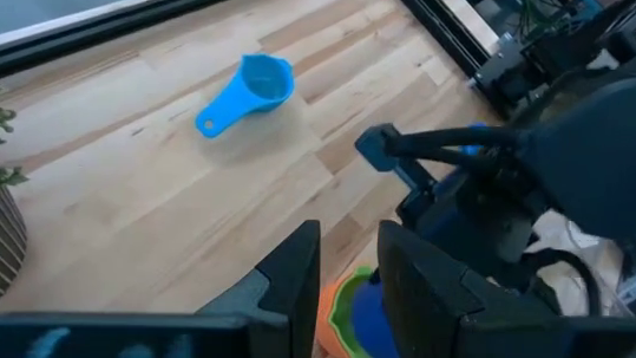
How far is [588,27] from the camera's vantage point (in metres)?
0.513

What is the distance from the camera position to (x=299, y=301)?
0.213 ft

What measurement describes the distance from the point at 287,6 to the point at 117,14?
0.780ft

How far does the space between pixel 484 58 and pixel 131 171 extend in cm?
63.3

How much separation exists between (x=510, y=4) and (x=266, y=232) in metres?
2.871

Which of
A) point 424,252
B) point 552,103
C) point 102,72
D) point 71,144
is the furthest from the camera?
point 102,72

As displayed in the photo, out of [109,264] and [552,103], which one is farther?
[109,264]

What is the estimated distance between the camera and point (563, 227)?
637 mm

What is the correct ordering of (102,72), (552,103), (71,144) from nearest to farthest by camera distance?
(552,103) < (71,144) < (102,72)

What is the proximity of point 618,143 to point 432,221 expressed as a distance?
0.097 meters

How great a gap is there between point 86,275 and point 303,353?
322 millimetres

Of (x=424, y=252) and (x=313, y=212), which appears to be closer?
(x=424, y=252)

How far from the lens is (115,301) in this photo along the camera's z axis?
0.329m

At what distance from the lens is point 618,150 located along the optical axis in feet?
0.518

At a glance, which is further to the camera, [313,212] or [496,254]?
[313,212]

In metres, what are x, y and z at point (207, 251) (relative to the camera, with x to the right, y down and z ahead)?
(-0.110, 0.071, 0.379)

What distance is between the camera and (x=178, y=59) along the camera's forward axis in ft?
1.464

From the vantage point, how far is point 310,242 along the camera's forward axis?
0.089 metres

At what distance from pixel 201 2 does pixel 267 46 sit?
9.8 cm

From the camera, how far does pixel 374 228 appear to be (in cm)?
47.5

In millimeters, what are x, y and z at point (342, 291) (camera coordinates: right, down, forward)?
(23, 106, 363)

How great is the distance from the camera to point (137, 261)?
1.144 feet

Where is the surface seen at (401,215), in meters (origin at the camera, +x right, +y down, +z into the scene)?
(0.060, 0.026, 0.275)
